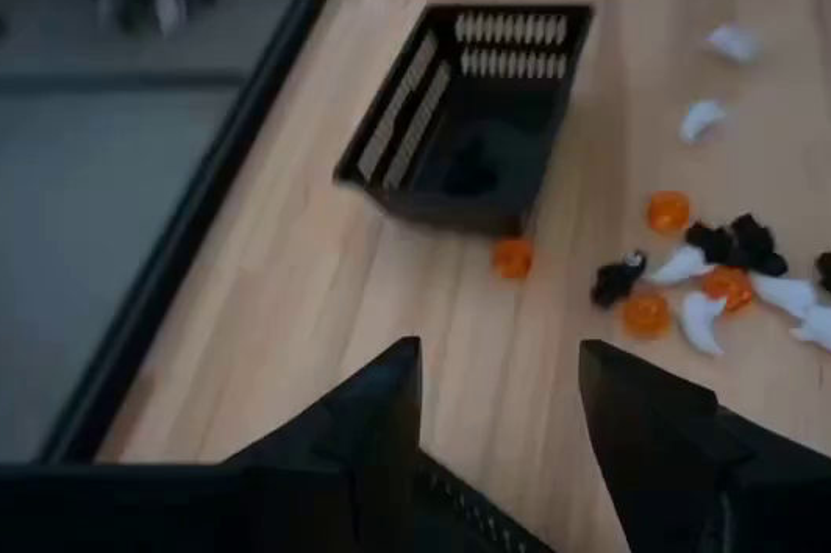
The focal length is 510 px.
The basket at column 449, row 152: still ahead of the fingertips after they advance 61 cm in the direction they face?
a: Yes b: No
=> b
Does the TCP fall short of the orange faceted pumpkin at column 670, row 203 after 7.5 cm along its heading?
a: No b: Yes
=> b
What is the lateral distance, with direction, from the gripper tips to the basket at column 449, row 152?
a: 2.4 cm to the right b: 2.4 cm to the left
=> b
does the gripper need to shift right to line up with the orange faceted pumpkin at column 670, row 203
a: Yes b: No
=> a
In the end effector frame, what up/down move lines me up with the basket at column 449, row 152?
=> 1.8 cm up
